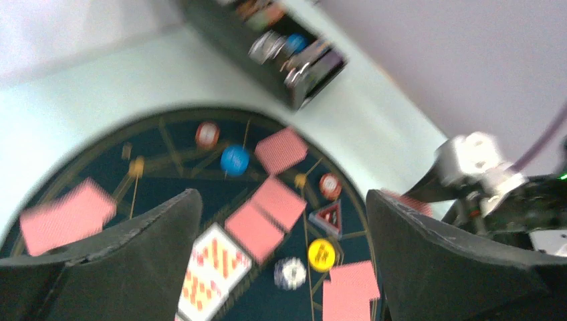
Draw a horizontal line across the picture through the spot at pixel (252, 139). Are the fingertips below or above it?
In the picture, the fingertips are below the spot at pixel (252, 139).

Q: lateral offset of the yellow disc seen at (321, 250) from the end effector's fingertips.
That's 6.8 centimeters right.

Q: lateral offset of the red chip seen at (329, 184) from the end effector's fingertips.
That's 9.2 centimeters right.

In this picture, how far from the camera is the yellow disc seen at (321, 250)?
About 51.2 centimeters.

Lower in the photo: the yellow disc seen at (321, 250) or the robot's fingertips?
In the photo, the yellow disc seen at (321, 250) appears lower than the robot's fingertips.

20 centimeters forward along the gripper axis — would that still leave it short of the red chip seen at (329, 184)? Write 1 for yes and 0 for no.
1

